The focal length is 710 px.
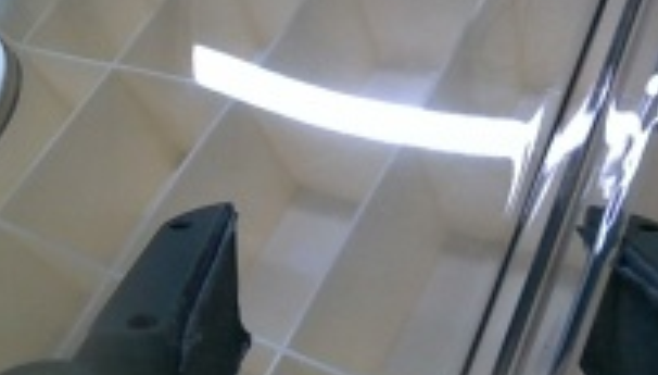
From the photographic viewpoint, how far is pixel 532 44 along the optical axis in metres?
0.217

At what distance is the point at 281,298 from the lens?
0.709ft

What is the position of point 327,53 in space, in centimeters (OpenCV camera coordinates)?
(0.0, -4.4, 23.6)

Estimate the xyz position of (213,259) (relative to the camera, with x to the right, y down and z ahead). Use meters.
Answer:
(-0.014, 0.009, 0.088)

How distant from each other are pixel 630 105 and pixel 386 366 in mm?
116

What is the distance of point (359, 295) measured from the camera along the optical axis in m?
0.177

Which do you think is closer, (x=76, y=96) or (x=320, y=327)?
(x=320, y=327)

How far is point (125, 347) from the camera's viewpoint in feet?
0.230

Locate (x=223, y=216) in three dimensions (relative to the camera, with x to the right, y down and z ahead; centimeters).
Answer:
(-1.5, 0.4, 9.9)

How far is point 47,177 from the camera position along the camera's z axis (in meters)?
0.223

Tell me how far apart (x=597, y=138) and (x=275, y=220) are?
149 mm

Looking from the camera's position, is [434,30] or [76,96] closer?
[434,30]

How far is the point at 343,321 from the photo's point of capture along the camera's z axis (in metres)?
0.173

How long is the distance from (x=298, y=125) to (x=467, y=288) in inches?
2.63

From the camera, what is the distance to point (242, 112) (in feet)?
0.686

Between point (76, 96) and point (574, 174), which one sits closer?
point (574, 174)

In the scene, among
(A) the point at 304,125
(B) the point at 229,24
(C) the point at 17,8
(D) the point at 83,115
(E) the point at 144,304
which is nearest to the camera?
(E) the point at 144,304

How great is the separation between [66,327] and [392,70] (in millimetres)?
141

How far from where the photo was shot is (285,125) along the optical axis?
0.683 ft

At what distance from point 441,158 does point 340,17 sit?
0.079m

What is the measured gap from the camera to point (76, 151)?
0.229m

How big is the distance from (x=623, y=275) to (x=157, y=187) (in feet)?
0.639

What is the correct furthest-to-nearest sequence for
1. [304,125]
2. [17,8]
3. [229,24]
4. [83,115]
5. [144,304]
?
[17,8], [229,24], [83,115], [304,125], [144,304]
